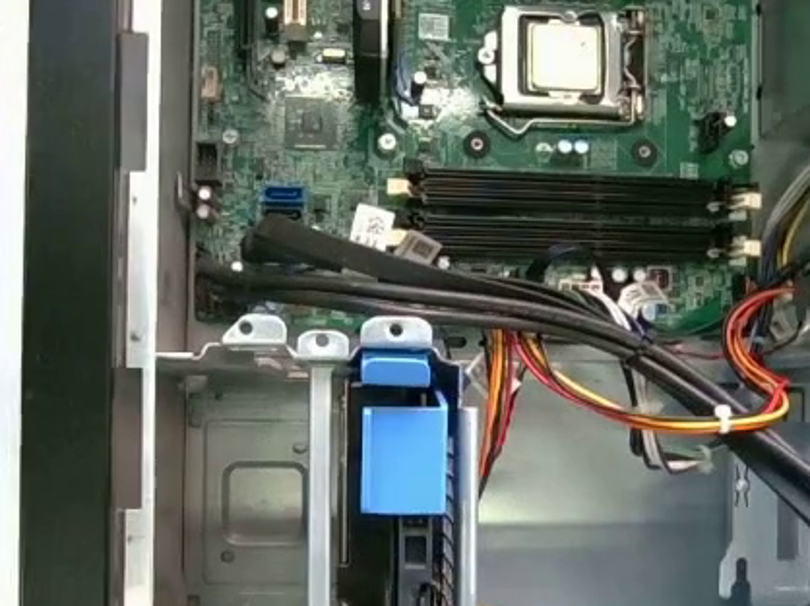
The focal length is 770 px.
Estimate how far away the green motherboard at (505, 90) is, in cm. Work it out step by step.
True span ≈ 24.5 cm
Opposite edges: (196, 90), (752, 90)
Span in the image = 752 - 196 = 556 px
Depth = focal length * true span / span in the image = 770 * 24.5 / 556 = 33.9 cm
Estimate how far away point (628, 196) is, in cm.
33.0
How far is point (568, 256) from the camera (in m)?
0.322
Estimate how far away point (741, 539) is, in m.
0.295
